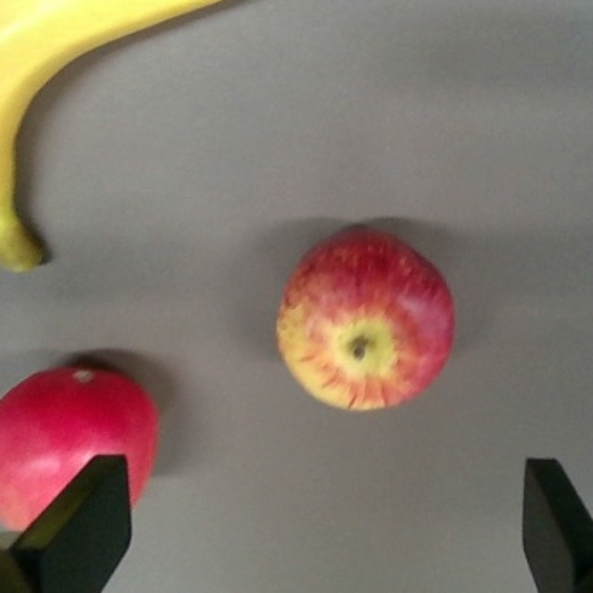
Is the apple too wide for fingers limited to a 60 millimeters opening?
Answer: yes
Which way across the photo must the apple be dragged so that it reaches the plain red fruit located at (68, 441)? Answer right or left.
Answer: left
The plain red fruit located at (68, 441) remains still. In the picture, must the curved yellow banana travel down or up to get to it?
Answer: down
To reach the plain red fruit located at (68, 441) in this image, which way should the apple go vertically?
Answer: down
